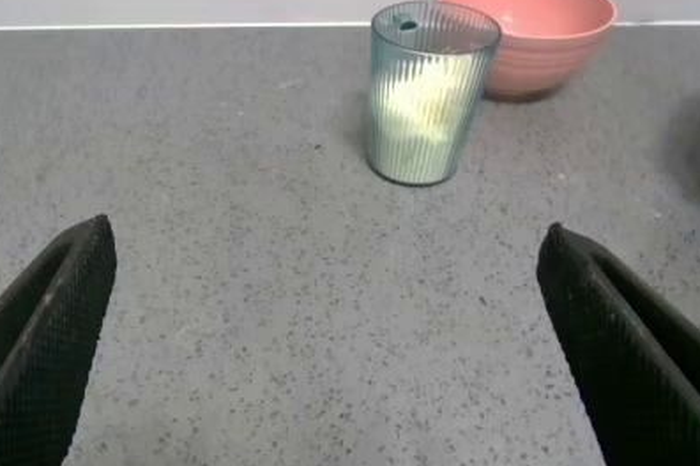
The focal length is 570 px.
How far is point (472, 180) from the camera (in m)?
0.432
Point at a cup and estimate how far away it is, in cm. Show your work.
Position in the image: (430, 92)
Endpoints: (397, 183), (443, 1)
Apparent size = sqrt((443 - 397)^2 + (183 - 1)^2) = 188 px
True size: about 13.1 cm
Depth = focal length * true size / apparent size = 570 * 13.1 / 188 = 39.7 cm
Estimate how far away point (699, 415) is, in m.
0.076
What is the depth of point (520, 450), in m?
0.280
